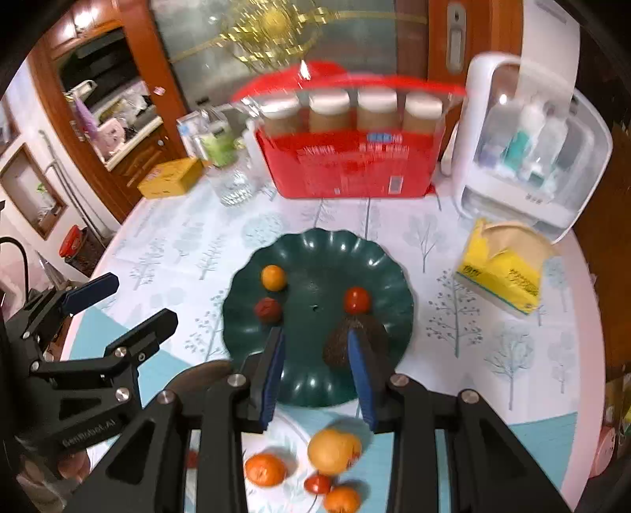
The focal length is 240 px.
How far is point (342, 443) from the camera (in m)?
0.186
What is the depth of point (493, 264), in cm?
25.0
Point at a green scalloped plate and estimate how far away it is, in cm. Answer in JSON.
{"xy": [323, 264], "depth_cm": 33.9}
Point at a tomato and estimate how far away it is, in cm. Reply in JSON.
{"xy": [355, 298], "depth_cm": 28.0}
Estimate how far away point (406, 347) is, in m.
0.245
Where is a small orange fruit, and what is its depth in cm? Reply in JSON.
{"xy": [272, 276], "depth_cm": 31.2}
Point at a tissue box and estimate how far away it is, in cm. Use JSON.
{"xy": [169, 178], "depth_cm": 48.1}
